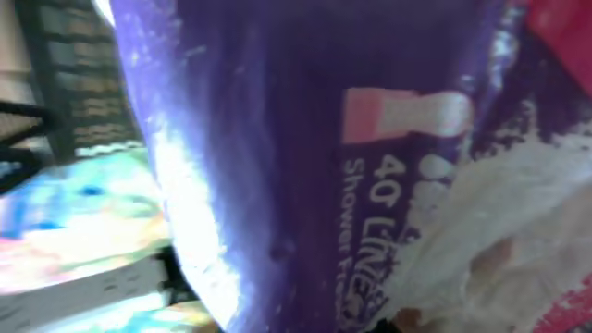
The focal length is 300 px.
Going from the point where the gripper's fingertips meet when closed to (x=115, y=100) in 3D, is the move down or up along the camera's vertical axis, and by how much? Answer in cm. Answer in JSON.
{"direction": "up", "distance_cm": 11.8}

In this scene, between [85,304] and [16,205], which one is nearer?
[85,304]

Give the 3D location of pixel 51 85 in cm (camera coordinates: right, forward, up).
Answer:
(-27.1, 33.3, 8.9)

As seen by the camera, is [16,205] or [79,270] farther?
[79,270]

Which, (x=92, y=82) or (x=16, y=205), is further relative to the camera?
(x=16, y=205)

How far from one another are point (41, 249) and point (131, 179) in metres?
0.317

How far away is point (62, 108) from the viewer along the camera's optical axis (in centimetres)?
35.0

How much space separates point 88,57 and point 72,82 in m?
0.035

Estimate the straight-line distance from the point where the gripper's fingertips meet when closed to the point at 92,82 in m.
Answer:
0.379

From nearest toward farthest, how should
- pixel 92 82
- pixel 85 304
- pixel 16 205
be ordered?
pixel 92 82 < pixel 85 304 < pixel 16 205

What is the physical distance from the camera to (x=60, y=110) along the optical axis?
35.0cm

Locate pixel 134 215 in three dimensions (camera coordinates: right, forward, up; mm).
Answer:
(-494, 929, -158)

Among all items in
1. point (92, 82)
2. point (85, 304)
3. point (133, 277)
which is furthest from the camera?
point (133, 277)

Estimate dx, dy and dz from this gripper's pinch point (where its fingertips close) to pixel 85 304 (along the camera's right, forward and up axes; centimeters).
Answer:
(-26.5, 28.5, -14.4)

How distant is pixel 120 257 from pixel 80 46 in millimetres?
811

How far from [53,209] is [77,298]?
2.024 ft

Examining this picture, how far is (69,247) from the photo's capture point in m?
0.888

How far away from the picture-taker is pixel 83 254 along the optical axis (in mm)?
907

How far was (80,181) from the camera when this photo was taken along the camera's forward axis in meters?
0.854

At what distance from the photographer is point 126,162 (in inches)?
35.03

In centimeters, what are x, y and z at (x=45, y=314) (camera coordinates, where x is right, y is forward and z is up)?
(-30.0, 36.1, -18.1)

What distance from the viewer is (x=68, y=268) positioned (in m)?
0.904

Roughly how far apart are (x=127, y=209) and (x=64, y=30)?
71.1 centimetres

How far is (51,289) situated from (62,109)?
0.231 metres

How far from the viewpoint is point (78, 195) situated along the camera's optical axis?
0.860 meters

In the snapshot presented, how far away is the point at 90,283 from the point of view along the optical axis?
40.0 cm
